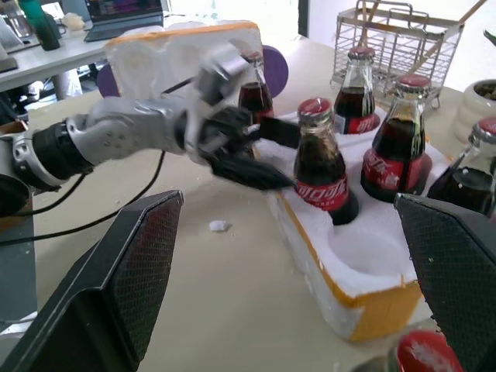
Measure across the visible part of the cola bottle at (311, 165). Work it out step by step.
True size ≈ 4.5 cm
Opposite edges: (295, 170), (342, 157)
Apparent size = √((342 − 295)² + (170 − 157)²) = 49 px
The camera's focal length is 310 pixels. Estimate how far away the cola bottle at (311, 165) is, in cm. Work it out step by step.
Depth = focal length × true size ÷ apparent size = 310 × 4.5 ÷ 49 = 28.5 cm
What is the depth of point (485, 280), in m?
0.063
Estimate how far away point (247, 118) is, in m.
0.292
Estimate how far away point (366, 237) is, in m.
0.278
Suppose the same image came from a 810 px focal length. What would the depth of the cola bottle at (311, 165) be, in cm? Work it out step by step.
Depth = focal length × true size ÷ apparent size = 810 × 4.5 ÷ 49 = 74.4 cm
